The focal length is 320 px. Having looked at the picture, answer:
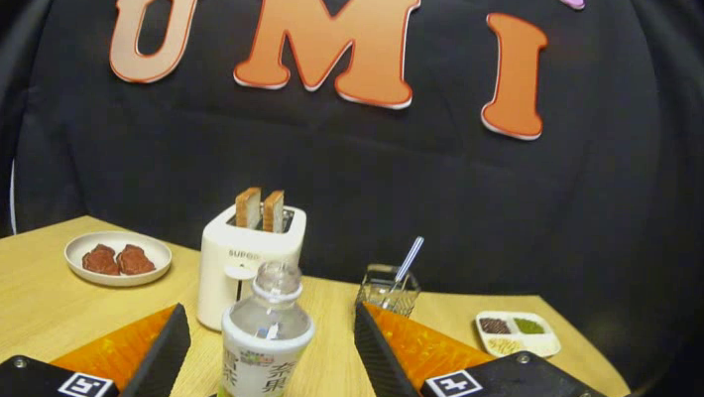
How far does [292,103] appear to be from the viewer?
0.555 meters

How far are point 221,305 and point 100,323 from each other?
0.162 meters

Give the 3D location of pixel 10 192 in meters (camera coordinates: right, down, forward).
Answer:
(-1.029, 0.005, 0.581)

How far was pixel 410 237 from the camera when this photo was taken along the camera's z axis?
596 millimetres

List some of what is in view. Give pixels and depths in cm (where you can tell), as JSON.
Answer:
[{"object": "cup", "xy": [389, 291], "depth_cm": 41.8}, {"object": "bottle", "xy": [264, 362]}]

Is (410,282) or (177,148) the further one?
(177,148)

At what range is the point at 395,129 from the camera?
22.03 inches

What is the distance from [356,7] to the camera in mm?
517

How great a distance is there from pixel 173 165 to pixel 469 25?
0.690 metres

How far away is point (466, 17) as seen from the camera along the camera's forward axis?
0.523 metres

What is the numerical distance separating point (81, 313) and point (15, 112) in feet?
2.739

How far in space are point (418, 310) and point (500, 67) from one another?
51.9 centimetres

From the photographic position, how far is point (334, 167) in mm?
573

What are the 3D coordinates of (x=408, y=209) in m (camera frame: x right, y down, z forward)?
(0.103, 0.024, 0.586)

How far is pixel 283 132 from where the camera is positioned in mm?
565

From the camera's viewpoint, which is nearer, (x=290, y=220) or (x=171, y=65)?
(x=290, y=220)

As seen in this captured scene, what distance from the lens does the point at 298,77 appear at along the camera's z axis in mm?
544

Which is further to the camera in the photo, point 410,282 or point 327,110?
point 327,110
